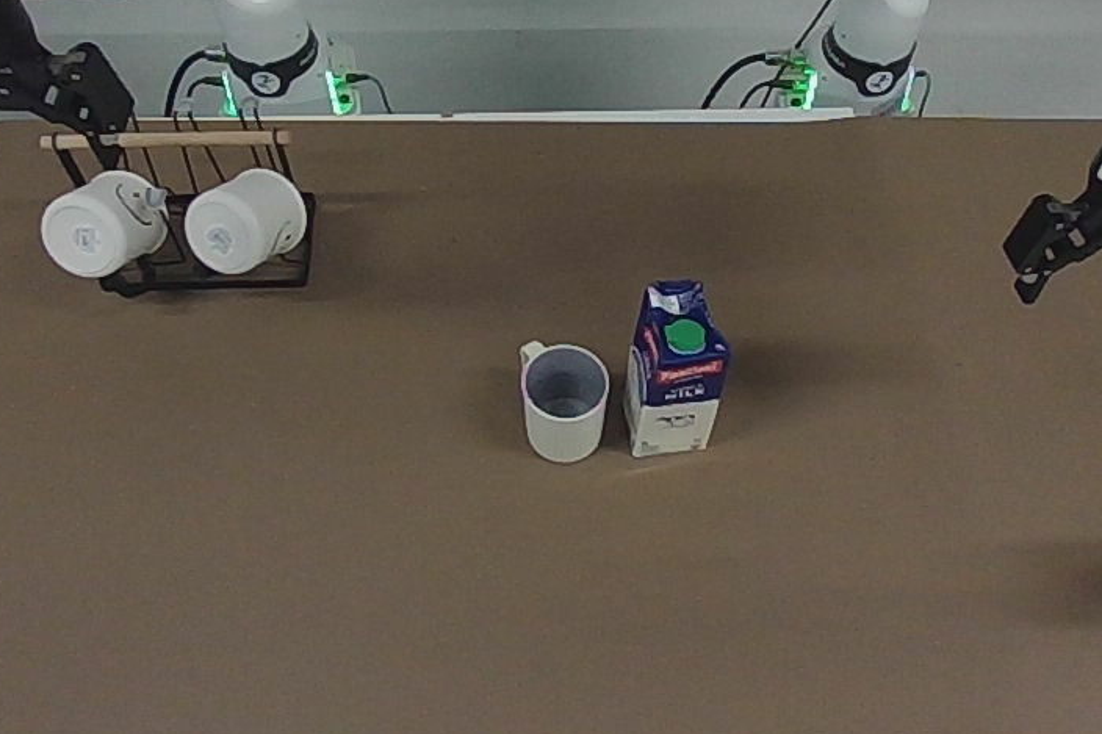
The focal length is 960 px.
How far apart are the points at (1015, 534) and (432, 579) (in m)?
0.557
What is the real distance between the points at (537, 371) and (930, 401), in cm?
41.9
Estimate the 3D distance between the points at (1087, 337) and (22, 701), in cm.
110.6
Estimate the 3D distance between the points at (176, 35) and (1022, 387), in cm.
162.2
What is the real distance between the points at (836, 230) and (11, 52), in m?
0.864
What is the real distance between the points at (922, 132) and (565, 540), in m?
0.719
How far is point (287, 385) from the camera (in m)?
1.010
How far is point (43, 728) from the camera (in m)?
0.808
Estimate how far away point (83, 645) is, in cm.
85.0
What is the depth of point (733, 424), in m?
0.992
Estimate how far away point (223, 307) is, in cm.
106.9
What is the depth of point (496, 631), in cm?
86.2
